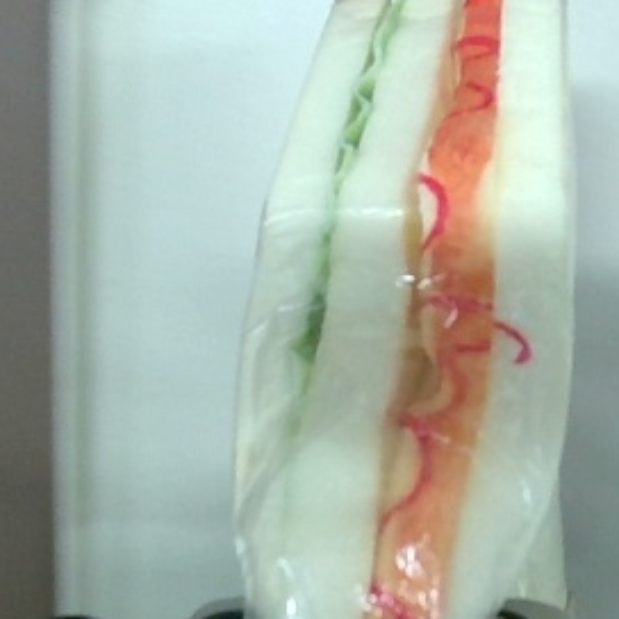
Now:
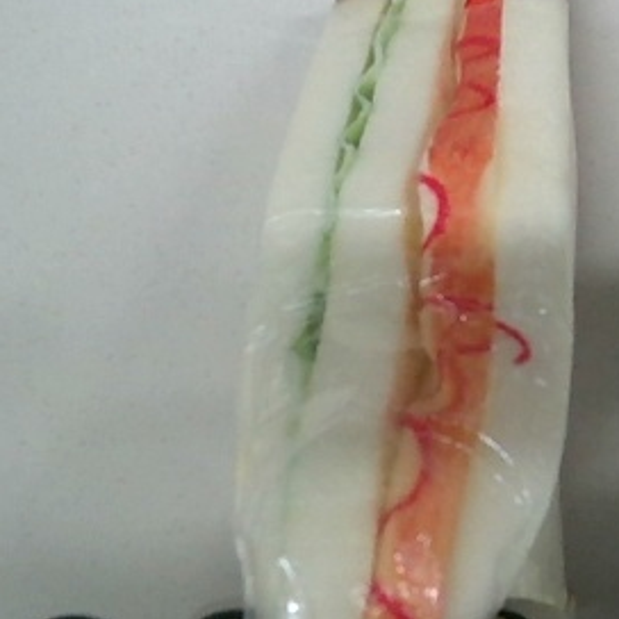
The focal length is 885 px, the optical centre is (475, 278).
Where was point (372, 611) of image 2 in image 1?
moved
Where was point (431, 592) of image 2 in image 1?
moved
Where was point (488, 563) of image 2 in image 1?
moved
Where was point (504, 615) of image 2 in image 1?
on the gripper
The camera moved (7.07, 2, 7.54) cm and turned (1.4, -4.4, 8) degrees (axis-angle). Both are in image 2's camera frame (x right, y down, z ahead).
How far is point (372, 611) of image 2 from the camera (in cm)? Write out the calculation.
In image 1: it moved, so can't triangulate
Estimated depth ≈ 10.6 cm
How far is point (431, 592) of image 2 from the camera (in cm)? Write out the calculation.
In image 1: it moved, so can't triangulate
Estimated depth ≈ 10.7 cm
